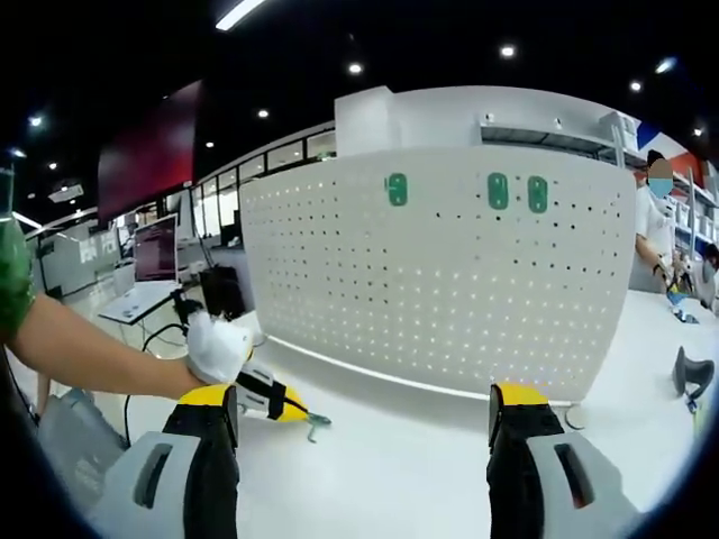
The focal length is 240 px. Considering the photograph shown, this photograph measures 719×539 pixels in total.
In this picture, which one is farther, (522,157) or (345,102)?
(345,102)

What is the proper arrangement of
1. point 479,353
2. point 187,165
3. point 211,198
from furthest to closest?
point 211,198, point 187,165, point 479,353

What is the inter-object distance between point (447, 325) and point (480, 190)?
18.8 centimetres

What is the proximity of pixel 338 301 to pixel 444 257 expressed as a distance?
19.3cm

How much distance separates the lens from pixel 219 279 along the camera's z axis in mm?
2275

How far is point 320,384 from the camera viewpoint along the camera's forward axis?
39.2 cm

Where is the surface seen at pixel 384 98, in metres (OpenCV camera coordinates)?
(0.246, -2.057, 2.141)

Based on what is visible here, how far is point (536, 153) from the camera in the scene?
0.196m

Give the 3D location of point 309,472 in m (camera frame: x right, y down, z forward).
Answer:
(-0.067, 0.244, 0.219)

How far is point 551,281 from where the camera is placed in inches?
9.09

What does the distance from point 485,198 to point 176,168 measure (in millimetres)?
742

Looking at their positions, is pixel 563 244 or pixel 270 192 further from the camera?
pixel 270 192

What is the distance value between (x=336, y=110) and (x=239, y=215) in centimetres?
177.2

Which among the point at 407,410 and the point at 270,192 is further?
the point at 270,192

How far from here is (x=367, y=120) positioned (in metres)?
2.311

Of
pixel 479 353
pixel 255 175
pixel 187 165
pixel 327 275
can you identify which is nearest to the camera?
pixel 479 353

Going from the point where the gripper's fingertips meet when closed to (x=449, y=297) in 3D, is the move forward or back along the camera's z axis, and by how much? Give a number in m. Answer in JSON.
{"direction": "forward", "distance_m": 0.179}

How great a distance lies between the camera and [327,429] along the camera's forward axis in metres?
0.293

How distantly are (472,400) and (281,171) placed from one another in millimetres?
4616

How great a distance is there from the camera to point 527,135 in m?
1.507

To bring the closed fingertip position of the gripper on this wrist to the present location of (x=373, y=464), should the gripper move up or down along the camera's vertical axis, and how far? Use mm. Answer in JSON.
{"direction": "down", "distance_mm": 180}

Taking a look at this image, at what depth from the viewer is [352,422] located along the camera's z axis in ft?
1.004

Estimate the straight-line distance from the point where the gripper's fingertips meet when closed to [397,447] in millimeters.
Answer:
216

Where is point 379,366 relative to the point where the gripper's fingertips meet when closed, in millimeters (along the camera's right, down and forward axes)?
(17, 102, 275)

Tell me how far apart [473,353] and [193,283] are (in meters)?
5.094

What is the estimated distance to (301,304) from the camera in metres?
0.452

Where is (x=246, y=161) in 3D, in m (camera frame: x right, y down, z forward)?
(-2.588, -2.599, 4.362)
